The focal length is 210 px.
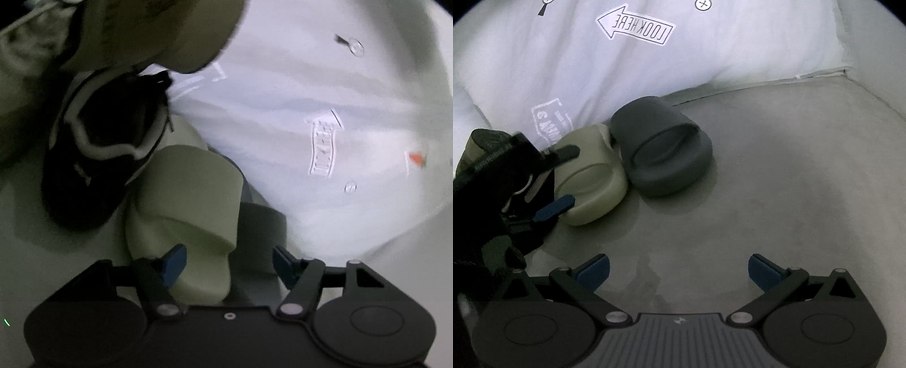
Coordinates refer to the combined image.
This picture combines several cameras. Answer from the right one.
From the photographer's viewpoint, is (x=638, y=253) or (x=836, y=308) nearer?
(x=836, y=308)

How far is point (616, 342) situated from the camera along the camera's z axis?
4.4cm

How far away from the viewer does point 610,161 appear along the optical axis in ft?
0.794

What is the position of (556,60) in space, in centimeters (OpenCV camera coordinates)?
(-23.2, -26.1, 26.4)

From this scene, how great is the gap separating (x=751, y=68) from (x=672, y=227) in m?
0.337

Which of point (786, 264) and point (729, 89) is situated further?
point (729, 89)

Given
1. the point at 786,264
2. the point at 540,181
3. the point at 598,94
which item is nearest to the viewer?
the point at 786,264

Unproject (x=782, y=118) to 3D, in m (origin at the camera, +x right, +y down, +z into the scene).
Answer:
(0.146, -0.127, 0.270)

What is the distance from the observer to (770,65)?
1.056ft

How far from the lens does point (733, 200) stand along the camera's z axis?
20.9cm

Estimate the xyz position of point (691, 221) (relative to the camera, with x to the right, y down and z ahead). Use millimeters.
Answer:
(7, 17, 208)

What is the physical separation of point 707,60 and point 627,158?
0.805ft

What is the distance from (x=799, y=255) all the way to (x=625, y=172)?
0.209 metres

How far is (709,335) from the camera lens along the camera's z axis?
48 millimetres

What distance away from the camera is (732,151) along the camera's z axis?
254 millimetres

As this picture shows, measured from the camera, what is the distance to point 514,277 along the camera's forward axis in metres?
0.065

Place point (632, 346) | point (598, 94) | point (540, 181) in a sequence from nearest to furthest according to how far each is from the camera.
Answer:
point (632, 346), point (540, 181), point (598, 94)

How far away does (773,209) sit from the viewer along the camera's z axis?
0.188 meters

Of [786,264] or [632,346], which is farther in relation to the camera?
[786,264]

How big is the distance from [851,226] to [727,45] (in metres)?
0.343

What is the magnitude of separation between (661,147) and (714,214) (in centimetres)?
9.3

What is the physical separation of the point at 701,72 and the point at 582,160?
0.265 meters

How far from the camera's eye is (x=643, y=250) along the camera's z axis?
203 mm
